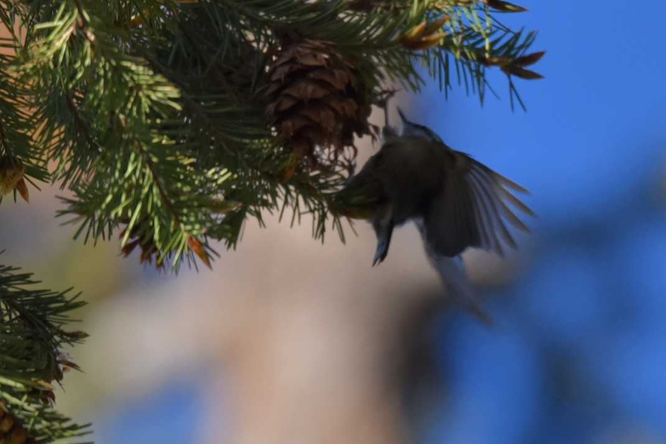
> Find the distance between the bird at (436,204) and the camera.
25.3 inches.
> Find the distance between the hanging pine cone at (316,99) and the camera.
19.6 inches.
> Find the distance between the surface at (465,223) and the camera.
24.8 inches.
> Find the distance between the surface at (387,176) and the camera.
23.8 inches.
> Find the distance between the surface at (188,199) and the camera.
17.6 inches.
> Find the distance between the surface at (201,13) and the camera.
21.8 inches.
